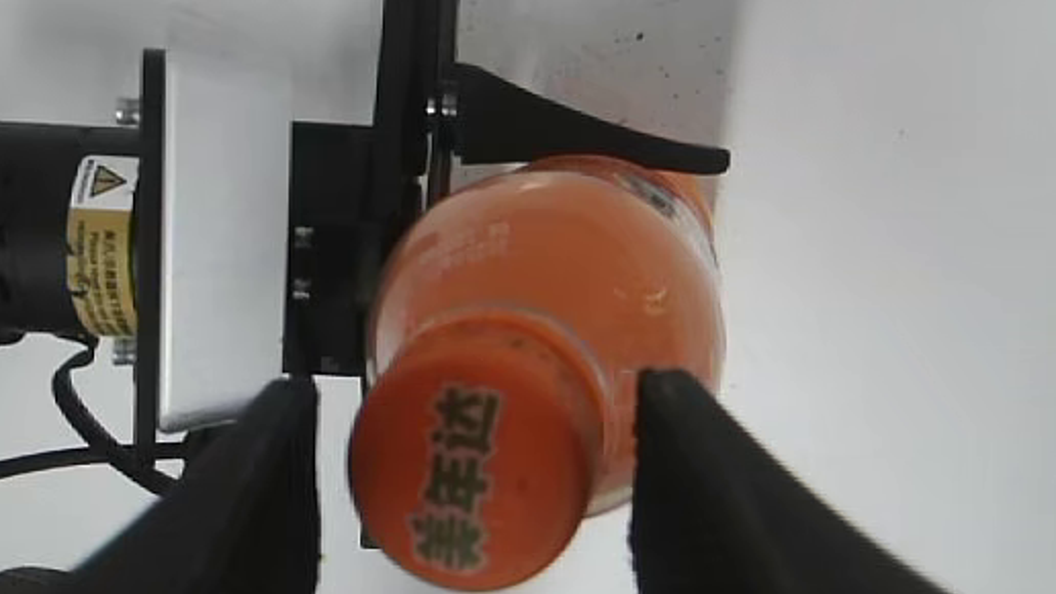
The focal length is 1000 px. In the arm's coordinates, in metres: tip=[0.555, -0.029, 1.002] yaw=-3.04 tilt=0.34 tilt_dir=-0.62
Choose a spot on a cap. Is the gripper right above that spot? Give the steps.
Cap: at (473, 468)
Spot straight below the gripper: (477, 449)
Offset right in the picture ≈ 0.003 m
Offset up in the picture ≈ 0.003 m
Picture right, in the arm's axes = (cos(yaw), sin(yaw)) = (cos(-3.04), sin(-3.04)) = (-0.995, -0.101)
Picture up, in the arm's axes = (-sin(yaw), cos(yaw)) = (0.101, -0.995)
Move = offset right · picture right + offset up · picture up = 0.003 · (-0.995, -0.101) + 0.003 · (0.101, -0.995) = (-0.003, -0.003) m
New position = tip + move = (0.555, -0.029) + (-0.003, -0.003) = (0.552, -0.032) m
Length of the move = √((-0.003)² + (-0.003)²) = 0.004 m
Lined up (within 0.02 m)? 0.004 < 0.02, so yes
